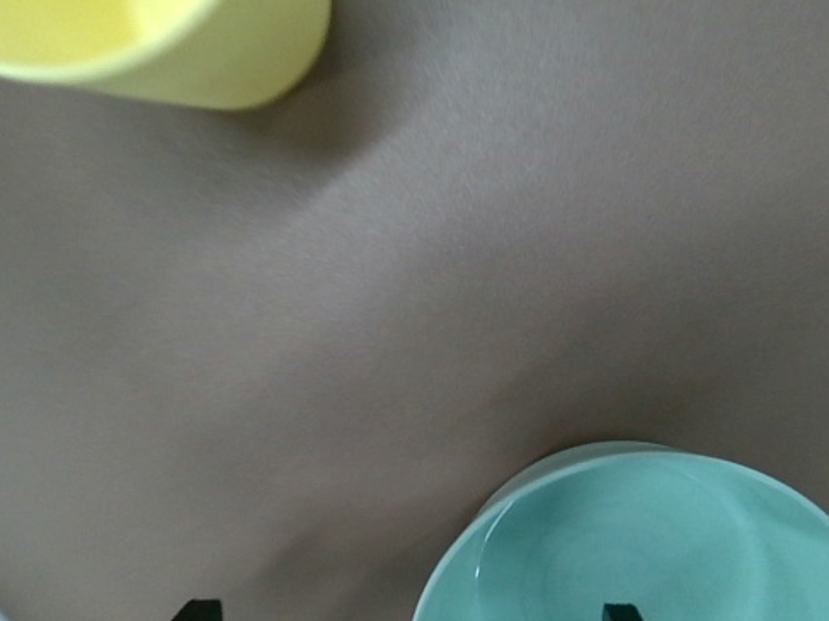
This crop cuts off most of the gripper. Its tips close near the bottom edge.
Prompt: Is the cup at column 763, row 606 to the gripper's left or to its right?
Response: The cup at column 763, row 606? right.

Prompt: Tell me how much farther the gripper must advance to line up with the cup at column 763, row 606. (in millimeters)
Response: Still 33 mm.

